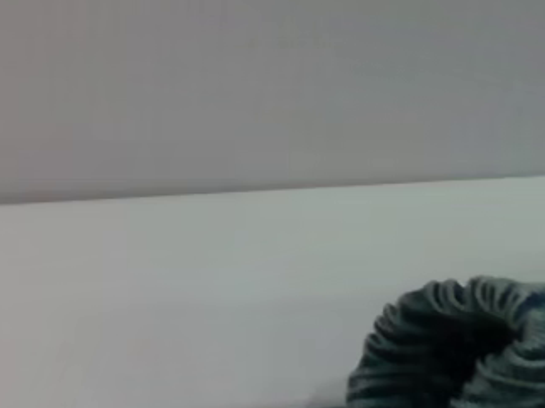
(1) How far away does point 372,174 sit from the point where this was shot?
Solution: About 348 millimeters.
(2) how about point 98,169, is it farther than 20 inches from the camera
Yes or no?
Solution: No.
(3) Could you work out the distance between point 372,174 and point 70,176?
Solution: About 100 millimeters.
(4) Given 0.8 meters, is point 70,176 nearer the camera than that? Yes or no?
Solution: Yes.
